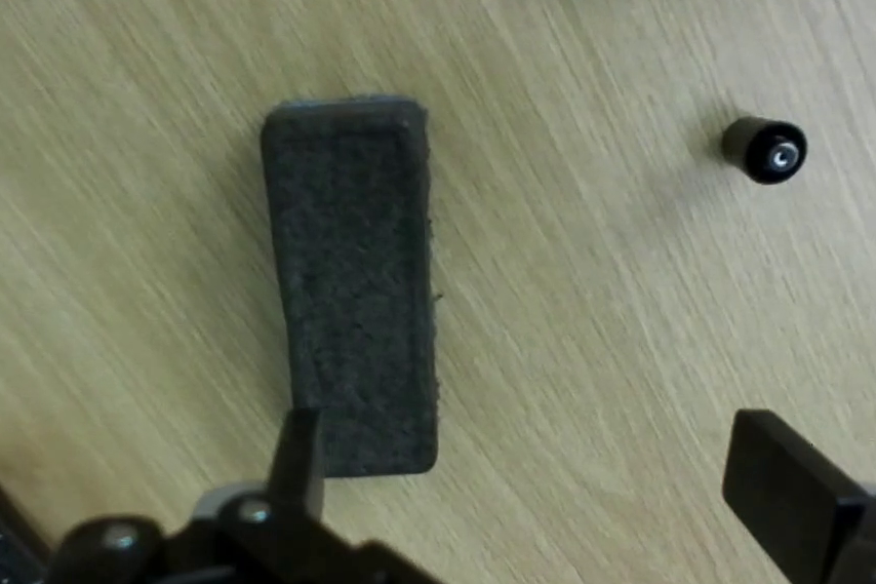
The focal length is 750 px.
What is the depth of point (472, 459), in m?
0.299
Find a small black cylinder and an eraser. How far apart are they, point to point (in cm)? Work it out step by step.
Small black cylinder: at (764, 152), depth: about 21.8 cm
Eraser: at (354, 279), depth: about 24.0 cm
Offset in the image plane: about 12.5 cm
Depth offset = 24.0 - 21.8 = 2.2 cm
Distance = sqrt(offset in the image plane^2 + depth offset^2) = sqrt(12.5^2 + 2.2^2) = 12.7 cm
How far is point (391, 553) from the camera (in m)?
0.098
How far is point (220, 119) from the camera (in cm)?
25.0
